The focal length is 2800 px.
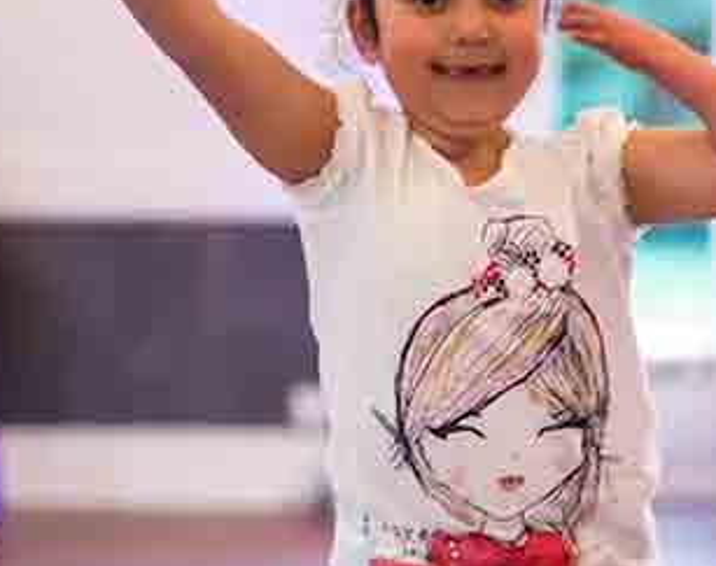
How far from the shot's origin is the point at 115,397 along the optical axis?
7.44 m

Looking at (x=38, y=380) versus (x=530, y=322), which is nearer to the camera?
(x=530, y=322)

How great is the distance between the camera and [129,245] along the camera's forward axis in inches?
293

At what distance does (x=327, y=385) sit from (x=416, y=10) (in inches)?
11.4

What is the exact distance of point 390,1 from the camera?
2.11 m

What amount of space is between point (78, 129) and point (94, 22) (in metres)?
0.29

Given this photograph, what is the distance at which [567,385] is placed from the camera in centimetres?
206

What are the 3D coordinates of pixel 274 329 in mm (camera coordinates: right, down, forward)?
(-223, 124, 7446)

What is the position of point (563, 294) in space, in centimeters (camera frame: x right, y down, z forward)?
(15, 1, 206)

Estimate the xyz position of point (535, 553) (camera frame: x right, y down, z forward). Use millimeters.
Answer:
(129, 197, 2031)

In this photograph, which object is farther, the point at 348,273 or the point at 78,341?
the point at 78,341

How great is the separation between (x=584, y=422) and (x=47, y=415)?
5430 mm

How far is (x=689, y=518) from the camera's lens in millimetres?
7098

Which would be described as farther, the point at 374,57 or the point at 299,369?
the point at 299,369

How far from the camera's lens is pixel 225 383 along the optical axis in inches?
293

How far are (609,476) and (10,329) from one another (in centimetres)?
543

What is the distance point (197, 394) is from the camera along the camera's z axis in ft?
24.4

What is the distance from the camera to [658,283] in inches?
313

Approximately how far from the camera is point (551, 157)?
2.09m

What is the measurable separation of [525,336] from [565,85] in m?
5.85

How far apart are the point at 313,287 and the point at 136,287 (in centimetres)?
536
